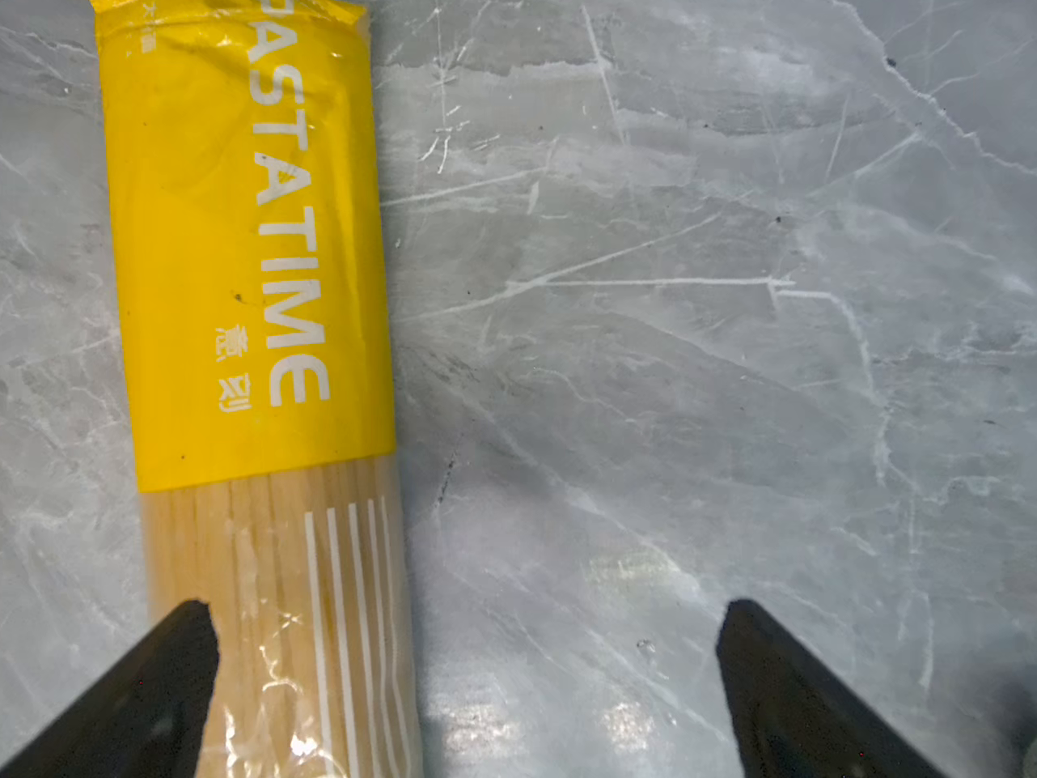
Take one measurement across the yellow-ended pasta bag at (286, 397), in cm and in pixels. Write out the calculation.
True span: about 7.2 cm
Edges: (130, 411), (392, 389)
Span in the image = sqrt((392 - 130)^2 + (411 - 389)^2) = 263 px
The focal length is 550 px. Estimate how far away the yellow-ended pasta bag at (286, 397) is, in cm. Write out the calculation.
Depth = focal length * true span / span in the image = 550 * 7.2 / 263 = 15.1 cm
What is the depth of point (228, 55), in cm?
16.3
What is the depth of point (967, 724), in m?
0.171
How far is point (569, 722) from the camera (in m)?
0.168
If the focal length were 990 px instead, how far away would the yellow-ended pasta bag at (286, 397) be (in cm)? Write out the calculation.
Depth = focal length * true span / span in the image = 990 * 7.2 / 263 = 27.1 cm
